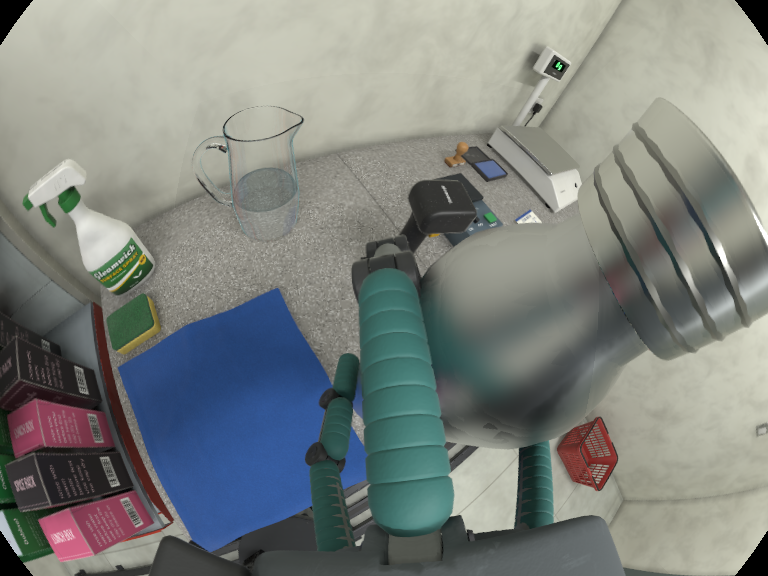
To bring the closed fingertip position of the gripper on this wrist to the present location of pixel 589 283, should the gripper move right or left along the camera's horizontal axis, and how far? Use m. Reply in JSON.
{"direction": "right", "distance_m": 0.021}

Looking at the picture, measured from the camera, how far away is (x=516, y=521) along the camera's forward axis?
0.068m

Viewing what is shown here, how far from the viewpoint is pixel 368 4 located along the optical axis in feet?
0.955

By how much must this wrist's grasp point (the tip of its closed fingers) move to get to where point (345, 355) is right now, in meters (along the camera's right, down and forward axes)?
(-0.042, 0.024, 0.017)

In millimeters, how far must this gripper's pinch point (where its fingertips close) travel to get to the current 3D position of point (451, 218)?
199

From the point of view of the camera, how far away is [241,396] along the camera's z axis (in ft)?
1.089

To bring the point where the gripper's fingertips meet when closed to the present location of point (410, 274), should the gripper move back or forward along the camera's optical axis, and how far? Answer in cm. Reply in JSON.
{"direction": "back", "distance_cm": 10.2}

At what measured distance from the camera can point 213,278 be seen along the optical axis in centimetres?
39.9

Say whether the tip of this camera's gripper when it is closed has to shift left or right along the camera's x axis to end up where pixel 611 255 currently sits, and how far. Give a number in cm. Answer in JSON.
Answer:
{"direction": "right", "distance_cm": 1.8}

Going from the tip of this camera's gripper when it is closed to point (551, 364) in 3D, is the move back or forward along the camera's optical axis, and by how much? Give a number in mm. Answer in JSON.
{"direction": "back", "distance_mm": 129}

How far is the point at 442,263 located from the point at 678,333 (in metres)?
0.059

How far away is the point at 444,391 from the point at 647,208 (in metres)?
0.056

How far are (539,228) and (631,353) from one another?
0.035 m

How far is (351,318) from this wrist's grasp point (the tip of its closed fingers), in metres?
0.266

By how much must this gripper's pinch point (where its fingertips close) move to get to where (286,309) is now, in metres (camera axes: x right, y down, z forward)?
(-0.166, 0.009, 0.231)

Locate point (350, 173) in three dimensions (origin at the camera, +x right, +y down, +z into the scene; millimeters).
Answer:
(-76, -259, 579)

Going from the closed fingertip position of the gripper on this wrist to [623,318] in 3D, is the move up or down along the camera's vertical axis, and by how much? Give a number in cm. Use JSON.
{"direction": "up", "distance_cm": 1.9}

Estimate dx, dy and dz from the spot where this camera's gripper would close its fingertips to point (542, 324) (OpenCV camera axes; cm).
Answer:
(1.5, -1.7, -12.8)

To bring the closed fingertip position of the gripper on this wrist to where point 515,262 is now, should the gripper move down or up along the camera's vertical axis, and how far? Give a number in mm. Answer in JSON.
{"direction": "up", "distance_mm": 30}

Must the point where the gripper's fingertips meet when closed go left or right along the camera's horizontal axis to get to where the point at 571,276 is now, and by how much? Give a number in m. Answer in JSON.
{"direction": "right", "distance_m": 0.019}
